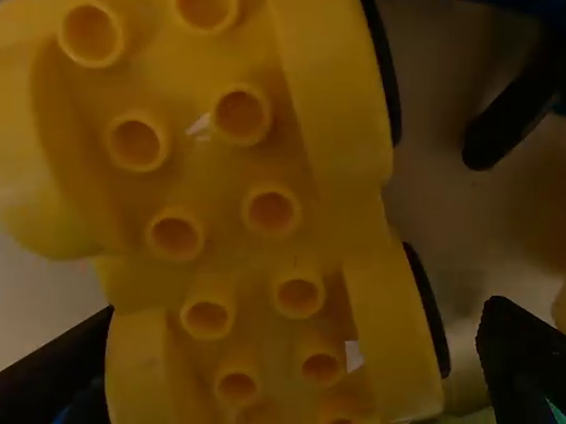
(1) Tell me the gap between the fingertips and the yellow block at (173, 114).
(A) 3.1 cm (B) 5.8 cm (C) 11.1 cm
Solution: B
